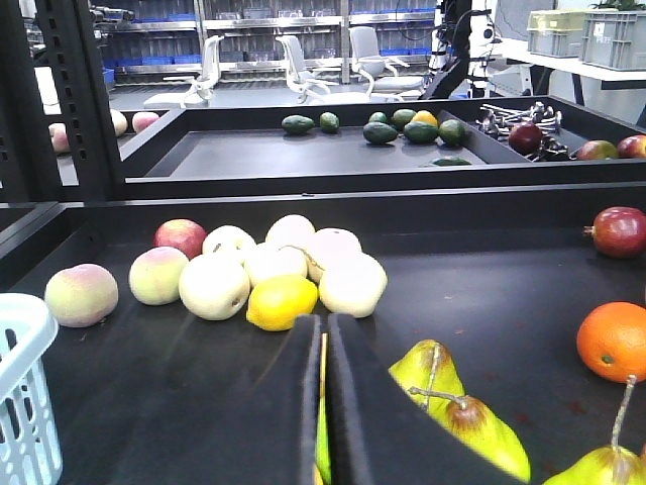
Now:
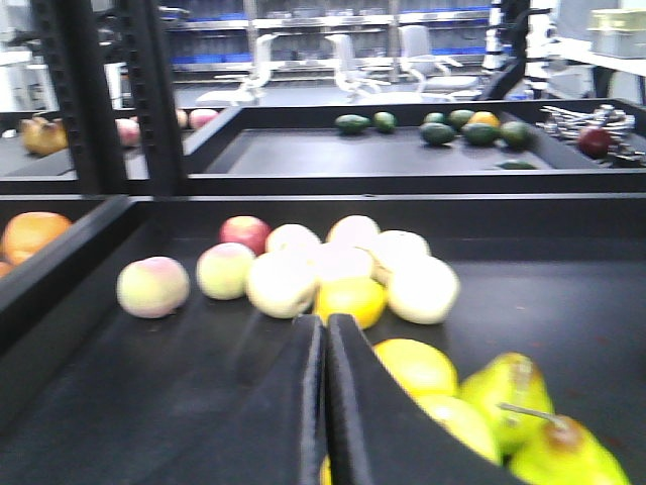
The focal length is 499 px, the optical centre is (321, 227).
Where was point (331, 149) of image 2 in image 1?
[275, 149]
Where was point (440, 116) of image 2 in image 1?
[382, 116]
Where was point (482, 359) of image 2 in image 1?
[407, 347]
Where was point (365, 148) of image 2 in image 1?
[310, 148]
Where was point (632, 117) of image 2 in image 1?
[560, 113]
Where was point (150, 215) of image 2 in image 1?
[81, 222]
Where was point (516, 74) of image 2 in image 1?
[459, 73]
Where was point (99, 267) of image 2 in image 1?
[26, 277]
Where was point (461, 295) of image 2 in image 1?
[389, 288]
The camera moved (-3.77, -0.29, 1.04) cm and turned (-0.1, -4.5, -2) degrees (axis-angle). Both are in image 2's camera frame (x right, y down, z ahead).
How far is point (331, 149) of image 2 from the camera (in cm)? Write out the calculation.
In image 1: (275, 149)
Lens distortion: small
Corrected for the turn = (275, 149) rotated by (0.1, 4.5, 2) degrees = (317, 148)
Shift in x = 317 - 331 = -14 px
Pixels from centre = 317 - 321 = -4 px
Depth = (focal length * move right - pixels from centre * move ahead) / shift = (499 * (-3.77) - (-4) * 1.04) / (-14) = (-1881.23 - (-4.16)) / (-14) = -1877.07 / (-14) = 134.1 cm
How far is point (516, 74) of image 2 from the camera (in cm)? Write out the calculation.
In image 1: (459, 73)
Lens distortion: small
Corrected for the turn = (459, 73) rotated by (0.1, 4.5, 2) degrees = (508, 74)
Shift in x = 508 - 516 = -8 px, too small to triangulate
Depth by eye ~ 236.6 cm
